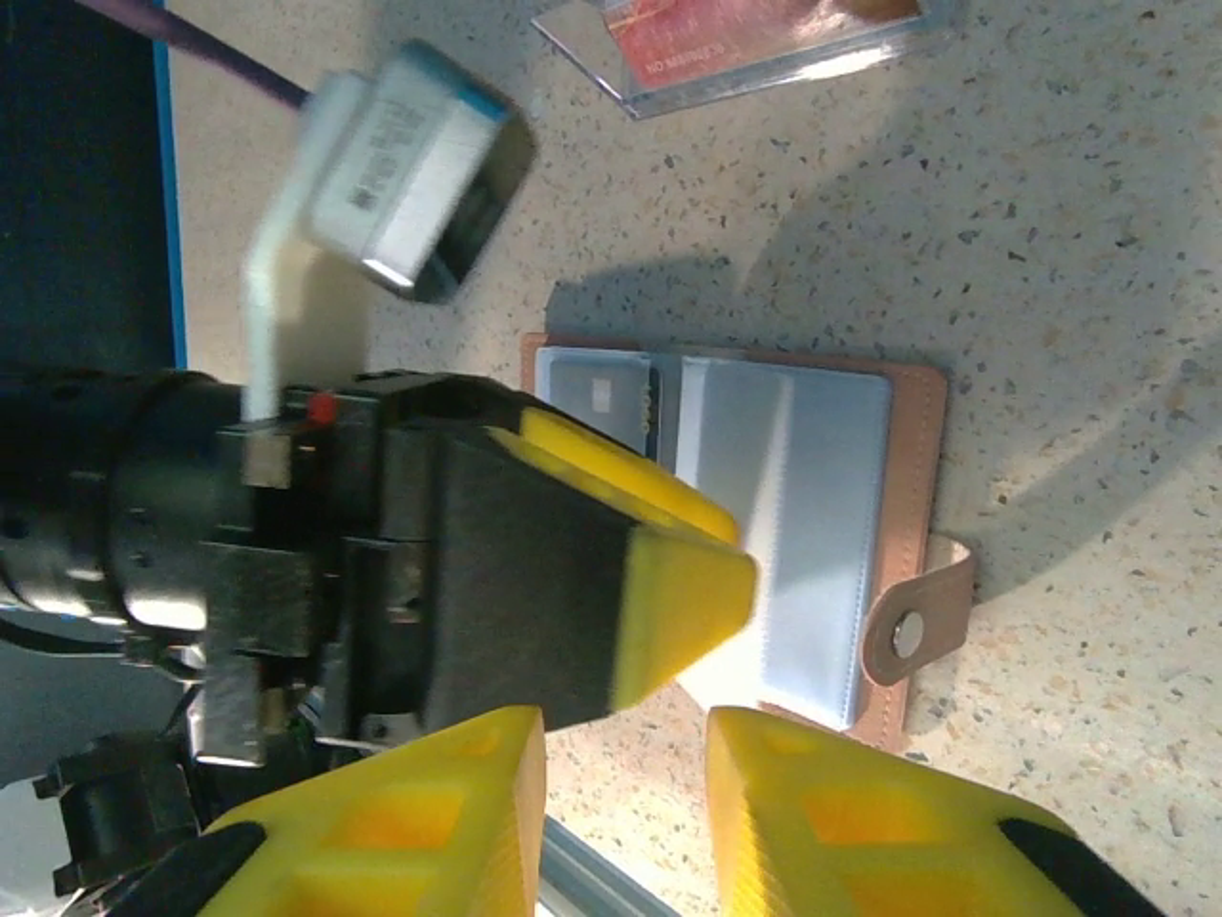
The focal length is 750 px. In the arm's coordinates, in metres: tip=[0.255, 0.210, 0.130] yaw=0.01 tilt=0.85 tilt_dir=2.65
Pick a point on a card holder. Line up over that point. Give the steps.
Card holder: pixel (923, 577)
Where the gripper would land: (935, 598)
Error right in the image ≈ -0.003 m
Error up in the image ≈ 0.004 m
Image right, in the arm's axes = (cos(yaw), sin(yaw)) = (cos(0.01), sin(0.01)) = (1.000, 0.010)
Image up, in the arm's axes = (-sin(yaw), cos(yaw)) = (-0.010, 1.000)
Move = error right * image right + error up * image up = -0.003 * (1.000, 0.010) + 0.004 * (-0.010, 1.000) = (-0.003, 0.004) m
Goal = tip + move = (0.255, 0.210) + (-0.003, 0.004) = (0.252, 0.214) m
Length of the move = sqrt((-0.003)^2 + 0.004^2) = 0.005 m
Lined up already (within 0.02 m)? 0.005 < 0.02, so yes
